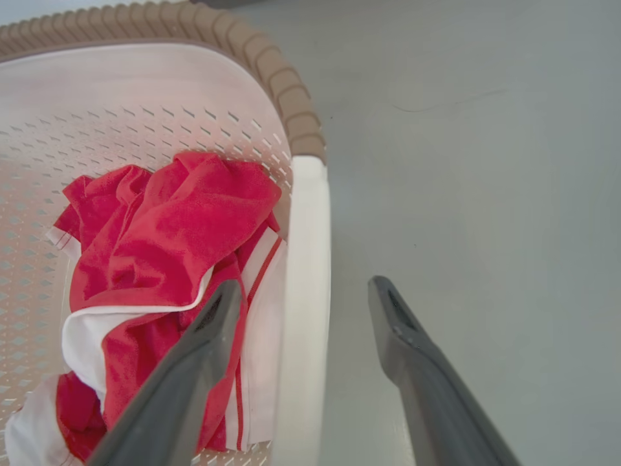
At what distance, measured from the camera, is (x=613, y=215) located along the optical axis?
188 millimetres

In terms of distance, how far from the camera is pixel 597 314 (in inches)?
7.32

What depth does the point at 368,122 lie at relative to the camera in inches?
8.94

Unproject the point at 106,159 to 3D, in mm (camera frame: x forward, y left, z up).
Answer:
(206, 138, 50)

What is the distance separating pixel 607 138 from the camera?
194 millimetres

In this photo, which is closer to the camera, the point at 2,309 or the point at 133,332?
the point at 133,332

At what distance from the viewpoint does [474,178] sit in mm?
207

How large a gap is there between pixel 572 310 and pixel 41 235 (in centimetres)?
37.8

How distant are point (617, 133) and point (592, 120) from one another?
0.02 metres

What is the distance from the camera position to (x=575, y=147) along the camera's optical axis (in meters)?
0.20

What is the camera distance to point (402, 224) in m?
0.21

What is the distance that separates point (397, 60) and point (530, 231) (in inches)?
5.77

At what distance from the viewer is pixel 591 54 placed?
0.665 ft

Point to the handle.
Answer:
(305, 259)

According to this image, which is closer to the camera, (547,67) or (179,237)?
(179,237)

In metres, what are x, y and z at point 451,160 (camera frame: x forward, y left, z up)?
(0.212, -0.093, 0.048)

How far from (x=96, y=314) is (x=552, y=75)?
296 mm
